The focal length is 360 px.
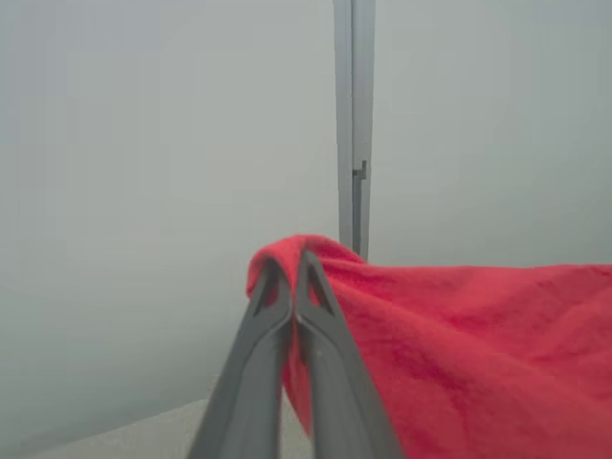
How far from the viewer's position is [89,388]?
56.3 cm

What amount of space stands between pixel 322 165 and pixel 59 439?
0.64m

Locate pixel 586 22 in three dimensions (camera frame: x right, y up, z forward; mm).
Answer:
(553, 407, 688)

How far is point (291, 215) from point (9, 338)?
455 millimetres

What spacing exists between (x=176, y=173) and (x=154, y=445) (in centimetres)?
33.8

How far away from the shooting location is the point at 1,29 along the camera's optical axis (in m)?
0.37

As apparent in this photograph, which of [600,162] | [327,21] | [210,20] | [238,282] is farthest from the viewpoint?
[600,162]

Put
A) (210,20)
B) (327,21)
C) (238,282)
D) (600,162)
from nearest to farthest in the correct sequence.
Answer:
(210,20) → (327,21) → (238,282) → (600,162)

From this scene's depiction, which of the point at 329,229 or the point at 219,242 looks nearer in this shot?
the point at 219,242

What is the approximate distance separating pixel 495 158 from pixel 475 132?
3.40 inches

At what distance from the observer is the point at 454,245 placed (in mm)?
779

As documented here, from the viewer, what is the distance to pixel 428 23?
571 mm

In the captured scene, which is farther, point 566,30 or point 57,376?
point 566,30

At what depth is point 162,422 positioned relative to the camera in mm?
344

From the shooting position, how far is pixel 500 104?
0.69 meters

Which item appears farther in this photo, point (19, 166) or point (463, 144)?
point (463, 144)

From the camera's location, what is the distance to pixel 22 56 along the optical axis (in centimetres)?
38.9

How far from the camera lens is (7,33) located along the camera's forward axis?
37.6cm

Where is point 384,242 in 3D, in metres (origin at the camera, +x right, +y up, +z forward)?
(0.155, -0.026, 0.707)

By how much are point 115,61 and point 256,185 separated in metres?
0.24

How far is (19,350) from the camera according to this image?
19.71 inches

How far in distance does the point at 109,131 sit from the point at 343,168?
0.35 m

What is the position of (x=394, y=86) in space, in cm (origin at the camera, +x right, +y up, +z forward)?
(14.5, 23.5, 59.0)
